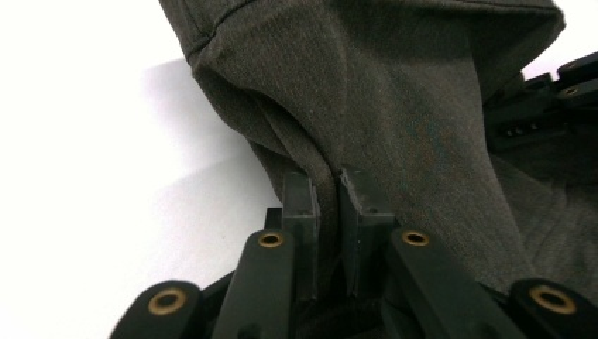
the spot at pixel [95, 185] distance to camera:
14.2 centimeters
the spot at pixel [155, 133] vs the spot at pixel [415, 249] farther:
the spot at pixel [155, 133]
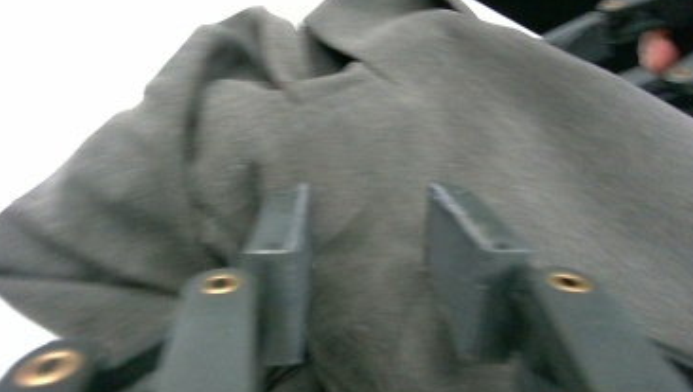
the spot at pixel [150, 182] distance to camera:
18.4 centimeters
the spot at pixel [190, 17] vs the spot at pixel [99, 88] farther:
the spot at pixel [190, 17]
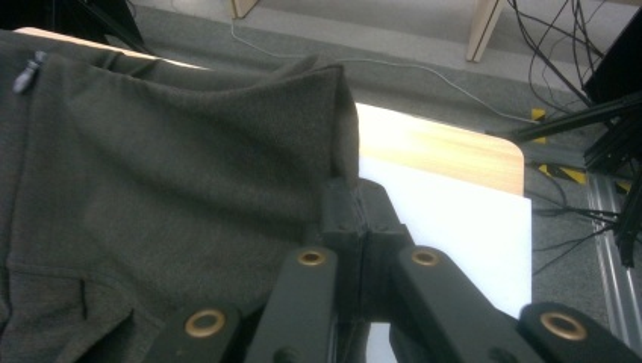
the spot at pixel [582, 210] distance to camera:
107.8 centimeters
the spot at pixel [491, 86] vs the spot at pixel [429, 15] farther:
the spot at pixel [429, 15]
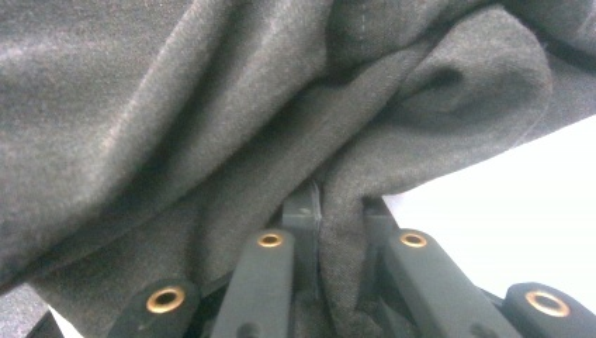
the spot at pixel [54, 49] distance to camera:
10.3 centimeters
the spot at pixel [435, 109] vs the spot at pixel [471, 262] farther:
the spot at pixel [471, 262]
